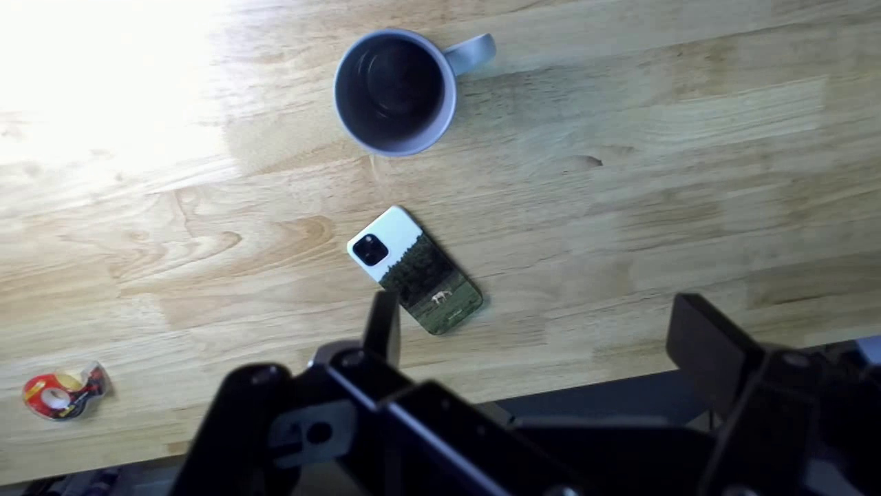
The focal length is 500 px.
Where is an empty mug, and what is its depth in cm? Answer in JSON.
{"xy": [394, 92], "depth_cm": 46.0}
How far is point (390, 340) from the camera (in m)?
0.131
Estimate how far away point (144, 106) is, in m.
0.463
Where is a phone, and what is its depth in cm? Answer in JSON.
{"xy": [420, 271], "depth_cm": 53.3}
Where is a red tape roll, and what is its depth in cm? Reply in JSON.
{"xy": [62, 395], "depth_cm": 57.5}
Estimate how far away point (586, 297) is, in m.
0.567
